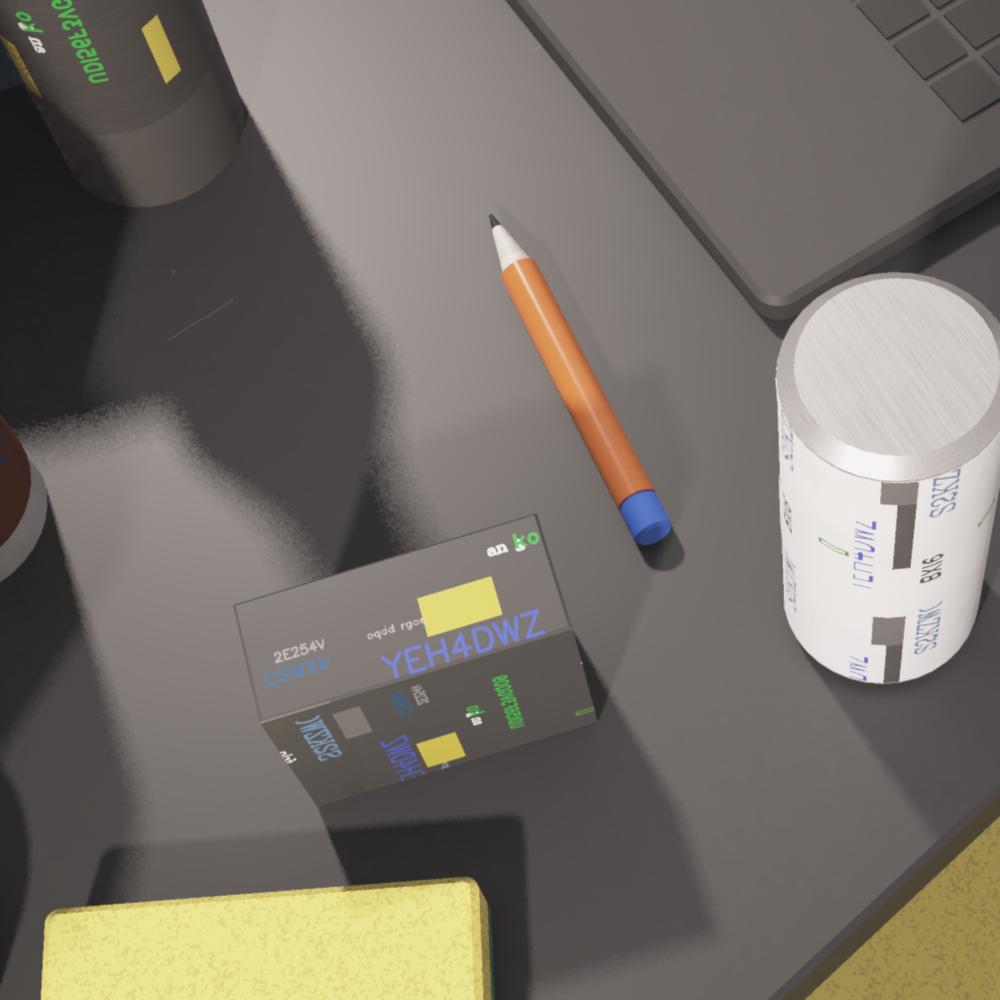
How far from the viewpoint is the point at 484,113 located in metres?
0.686

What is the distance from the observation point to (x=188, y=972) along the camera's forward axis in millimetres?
551

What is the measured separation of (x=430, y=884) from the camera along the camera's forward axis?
553 mm

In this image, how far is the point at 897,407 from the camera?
1.555 ft

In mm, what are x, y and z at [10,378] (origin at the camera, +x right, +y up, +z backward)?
(-151, 38, -667)

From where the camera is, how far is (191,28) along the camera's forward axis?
0.641 metres

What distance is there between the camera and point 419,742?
0.571 metres

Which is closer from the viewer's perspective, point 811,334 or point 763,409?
point 811,334

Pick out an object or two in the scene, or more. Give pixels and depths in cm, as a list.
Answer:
- can (887, 472): 47.1 cm

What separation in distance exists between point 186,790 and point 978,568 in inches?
8.86

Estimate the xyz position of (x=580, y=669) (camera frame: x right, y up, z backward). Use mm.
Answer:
(21, -44, -556)

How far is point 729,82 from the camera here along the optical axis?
0.665 meters

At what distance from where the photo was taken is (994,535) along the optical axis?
23.70 inches

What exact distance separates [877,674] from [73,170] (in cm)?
30.3

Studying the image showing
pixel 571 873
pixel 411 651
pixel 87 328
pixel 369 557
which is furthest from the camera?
pixel 87 328

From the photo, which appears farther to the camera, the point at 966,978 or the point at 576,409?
the point at 966,978

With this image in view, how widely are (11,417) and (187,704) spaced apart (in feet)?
0.375

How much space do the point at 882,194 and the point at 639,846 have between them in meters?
0.208
